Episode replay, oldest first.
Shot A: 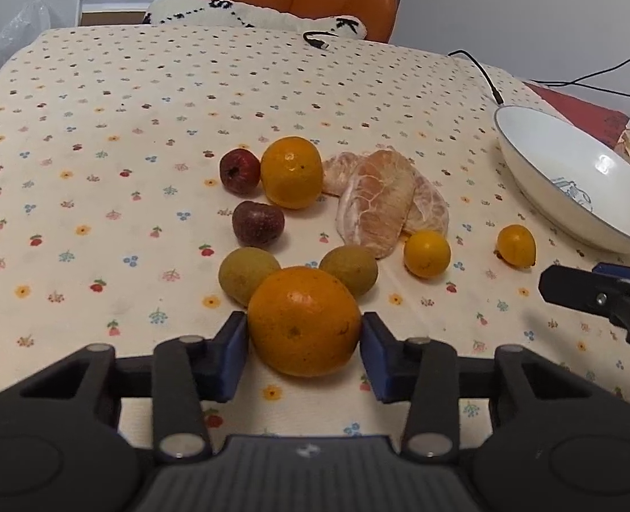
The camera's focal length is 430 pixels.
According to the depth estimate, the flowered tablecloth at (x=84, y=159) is 23 centimetres from the camera.
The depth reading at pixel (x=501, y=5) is 113 centimetres.
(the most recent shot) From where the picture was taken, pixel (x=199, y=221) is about 22 centimetres away.
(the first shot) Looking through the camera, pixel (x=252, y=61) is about 40 centimetres away.
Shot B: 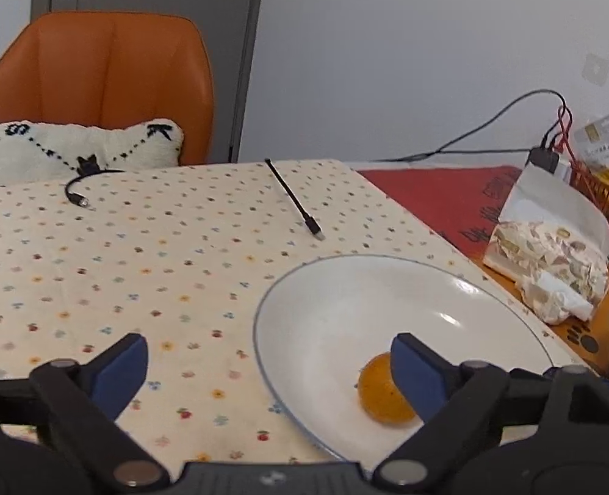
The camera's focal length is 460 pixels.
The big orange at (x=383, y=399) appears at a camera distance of 24 centimetres.
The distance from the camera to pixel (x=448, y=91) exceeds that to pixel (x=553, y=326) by 63 centimetres.
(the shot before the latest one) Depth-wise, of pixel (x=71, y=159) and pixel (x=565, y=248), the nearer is pixel (x=71, y=159).
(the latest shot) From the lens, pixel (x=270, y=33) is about 160 centimetres away.
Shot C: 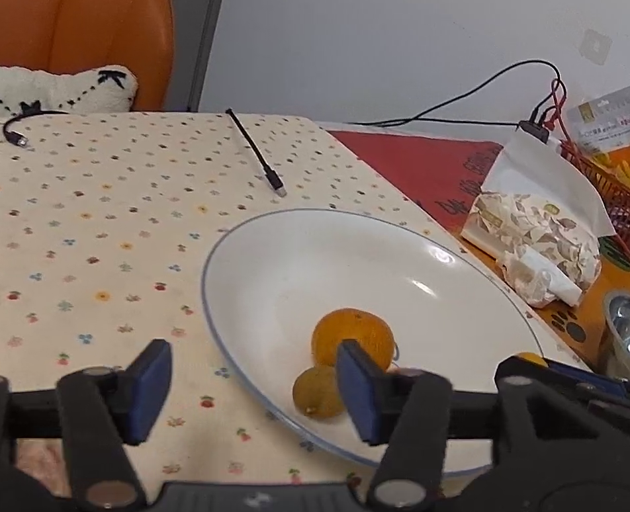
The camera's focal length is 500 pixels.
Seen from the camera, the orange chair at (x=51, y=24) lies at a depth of 72 centimetres.
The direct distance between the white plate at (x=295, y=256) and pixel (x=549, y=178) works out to 26 centimetres.
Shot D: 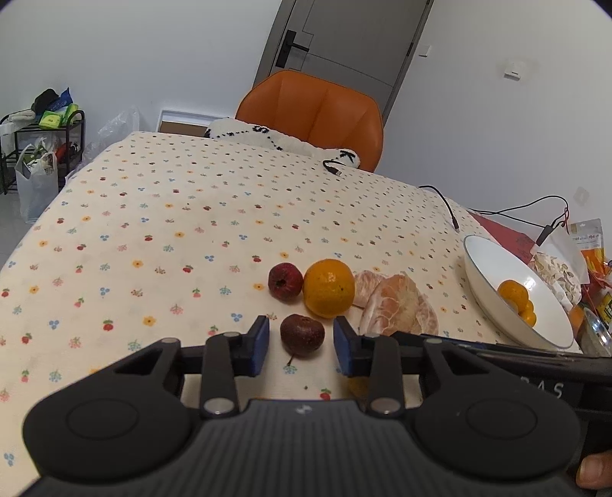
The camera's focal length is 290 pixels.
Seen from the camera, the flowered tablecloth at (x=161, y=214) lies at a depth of 23 centimetres.
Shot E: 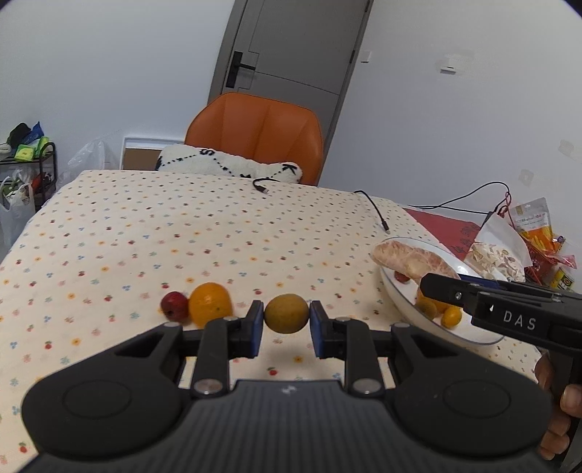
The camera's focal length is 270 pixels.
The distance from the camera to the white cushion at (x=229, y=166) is 83 centimetres.
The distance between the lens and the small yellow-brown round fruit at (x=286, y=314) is 15 centimetres.
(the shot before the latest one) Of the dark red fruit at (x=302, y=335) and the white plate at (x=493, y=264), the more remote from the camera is the white plate.
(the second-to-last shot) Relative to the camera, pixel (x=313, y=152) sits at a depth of 83 centimetres.
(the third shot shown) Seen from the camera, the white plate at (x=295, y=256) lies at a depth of 32 centimetres.
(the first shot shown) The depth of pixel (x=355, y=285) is 19 centimetres.
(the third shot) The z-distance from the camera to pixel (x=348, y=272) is 34 centimetres.
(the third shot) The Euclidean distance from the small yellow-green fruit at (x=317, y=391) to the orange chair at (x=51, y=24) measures 84 centimetres.
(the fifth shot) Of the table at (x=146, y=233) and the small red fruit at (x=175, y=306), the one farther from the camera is the table.
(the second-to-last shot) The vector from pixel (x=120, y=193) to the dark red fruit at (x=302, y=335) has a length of 23 centimetres.
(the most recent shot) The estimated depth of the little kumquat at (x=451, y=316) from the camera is 26 centimetres.
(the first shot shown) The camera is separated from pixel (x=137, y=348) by 16 centimetres.
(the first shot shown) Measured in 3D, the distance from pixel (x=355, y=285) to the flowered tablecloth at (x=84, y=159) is 18 centimetres.
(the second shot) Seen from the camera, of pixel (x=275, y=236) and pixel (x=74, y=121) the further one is pixel (x=74, y=121).
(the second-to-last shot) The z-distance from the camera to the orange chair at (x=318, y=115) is 88 centimetres.
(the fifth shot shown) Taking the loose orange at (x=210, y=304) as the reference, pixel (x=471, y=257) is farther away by 27 centimetres.
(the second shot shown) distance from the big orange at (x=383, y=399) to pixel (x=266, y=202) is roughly 30 centimetres
